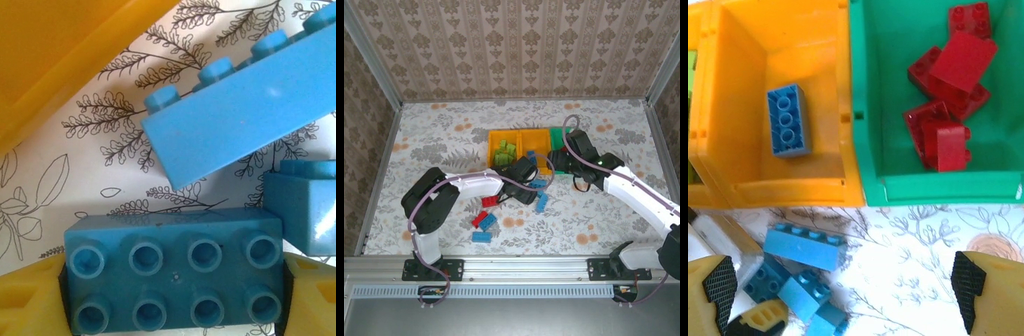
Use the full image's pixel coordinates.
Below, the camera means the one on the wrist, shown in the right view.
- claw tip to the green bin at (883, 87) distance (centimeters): 20.8
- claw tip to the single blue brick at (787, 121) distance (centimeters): 19.9
